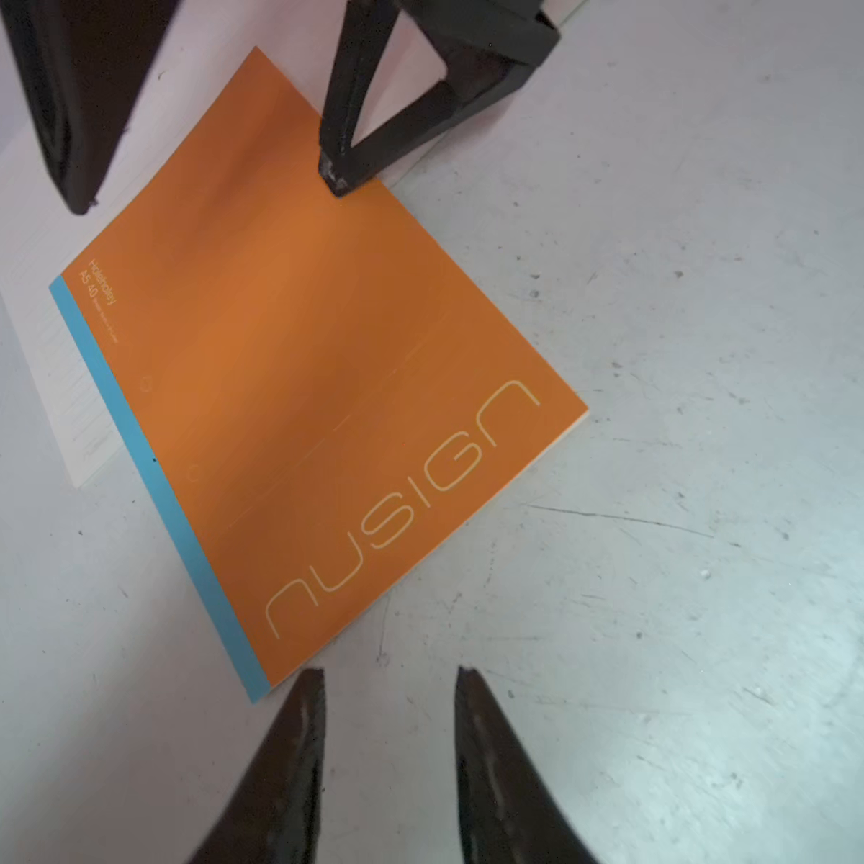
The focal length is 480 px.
Is the notebook located at (327, 394) located at the right of the gripper, in this picture? Answer yes or no.
Answer:
no
What's the forward offset of the notebook located at (327, 394) from the fingertips along the tool axis in cm? Leave out the unit.
Answer:
11.1
image from the wrist: is it up or down to get on the notebook located at (327, 394)
Answer:
up
